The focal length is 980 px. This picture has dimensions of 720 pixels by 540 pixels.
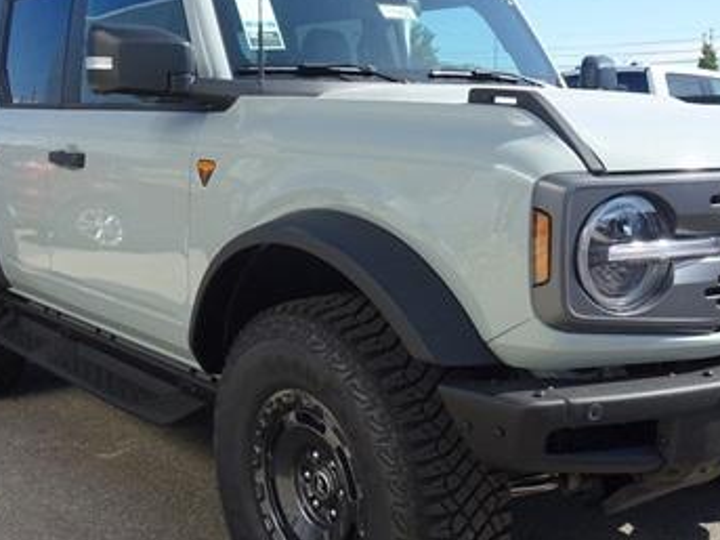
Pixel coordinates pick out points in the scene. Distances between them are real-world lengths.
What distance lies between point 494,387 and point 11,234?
3066mm

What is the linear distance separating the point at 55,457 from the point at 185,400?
1214 mm

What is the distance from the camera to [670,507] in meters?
3.54

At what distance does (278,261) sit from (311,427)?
1.73 feet

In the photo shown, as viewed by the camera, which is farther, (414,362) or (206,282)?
(206,282)

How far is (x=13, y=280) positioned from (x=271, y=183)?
230 cm

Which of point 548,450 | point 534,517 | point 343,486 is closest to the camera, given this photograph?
point 548,450

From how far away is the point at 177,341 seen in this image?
336cm

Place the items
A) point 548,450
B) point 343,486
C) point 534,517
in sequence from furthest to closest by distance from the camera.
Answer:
point 534,517 → point 343,486 → point 548,450

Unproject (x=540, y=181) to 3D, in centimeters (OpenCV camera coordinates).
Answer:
(38, -19, 208)

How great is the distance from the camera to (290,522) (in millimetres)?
2754

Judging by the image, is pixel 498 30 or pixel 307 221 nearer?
pixel 307 221

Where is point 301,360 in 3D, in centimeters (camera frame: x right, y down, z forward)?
(-15, 23, 251)

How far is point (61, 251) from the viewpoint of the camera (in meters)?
4.04

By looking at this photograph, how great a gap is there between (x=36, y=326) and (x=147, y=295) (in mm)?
1317

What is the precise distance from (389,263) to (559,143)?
491 mm

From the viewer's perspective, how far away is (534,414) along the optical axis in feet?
6.65

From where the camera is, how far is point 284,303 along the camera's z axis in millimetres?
2764

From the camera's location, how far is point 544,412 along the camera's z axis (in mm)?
2026

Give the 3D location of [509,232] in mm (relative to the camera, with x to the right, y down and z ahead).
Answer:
(324, -82, 2129)

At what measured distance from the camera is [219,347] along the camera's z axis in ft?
10.3

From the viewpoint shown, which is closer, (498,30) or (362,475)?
(362,475)

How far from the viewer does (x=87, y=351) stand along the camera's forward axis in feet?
13.1
